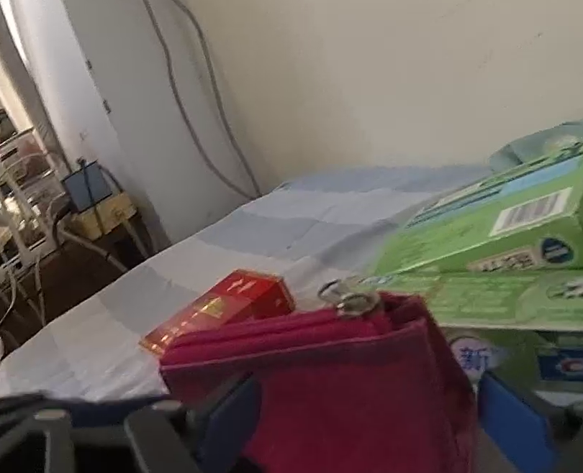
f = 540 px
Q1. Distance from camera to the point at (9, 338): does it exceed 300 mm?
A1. Yep

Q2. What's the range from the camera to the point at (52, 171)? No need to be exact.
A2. 85 cm

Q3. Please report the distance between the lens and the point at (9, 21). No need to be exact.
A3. 83 cm

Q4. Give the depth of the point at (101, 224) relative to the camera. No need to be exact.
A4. 70 cm

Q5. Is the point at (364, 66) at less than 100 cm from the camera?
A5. Yep

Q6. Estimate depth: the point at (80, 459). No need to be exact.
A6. 8 cm

